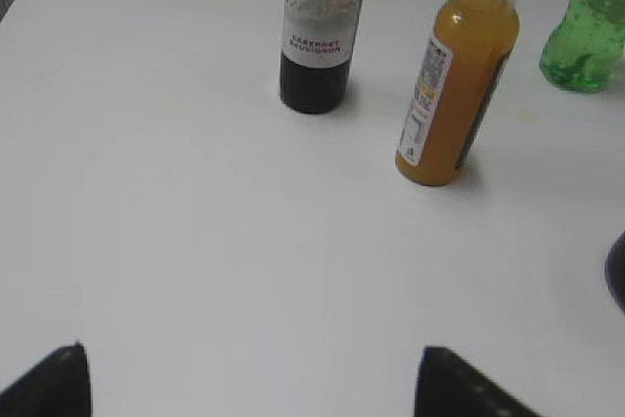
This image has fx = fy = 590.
For a straight-on approach to the dark wine bottle, what lateral and vertical repositioning does the gripper need first? Measure in millimetres. Reply in plain English.
The lateral and vertical move bringing the gripper in line with the dark wine bottle is 64 mm to the right and 56 mm up.
What about the NFC orange juice, within 700 mm of the jaw tips? Yes or no?
Yes
Determine if the end effector, advanced 300 mm along its pointing direction, would still be short of the dark wine bottle. Yes or no?
Yes
